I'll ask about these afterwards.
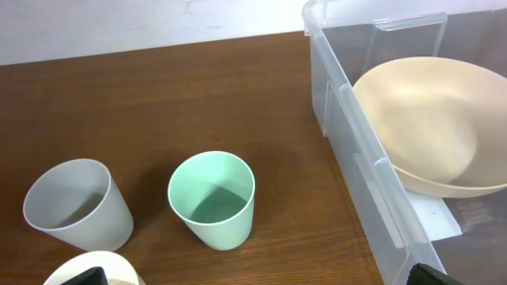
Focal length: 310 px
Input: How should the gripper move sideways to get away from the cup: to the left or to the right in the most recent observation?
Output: right
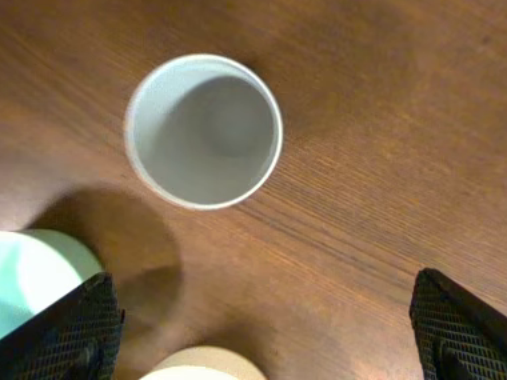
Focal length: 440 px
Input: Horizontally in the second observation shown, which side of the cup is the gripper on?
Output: right
